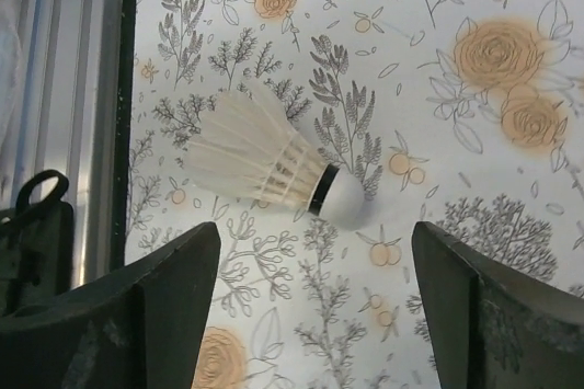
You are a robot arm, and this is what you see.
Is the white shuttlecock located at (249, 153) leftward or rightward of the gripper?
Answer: left
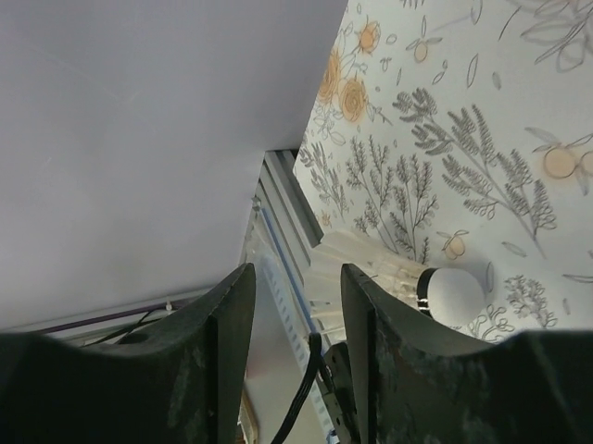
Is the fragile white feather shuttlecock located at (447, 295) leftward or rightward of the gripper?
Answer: right
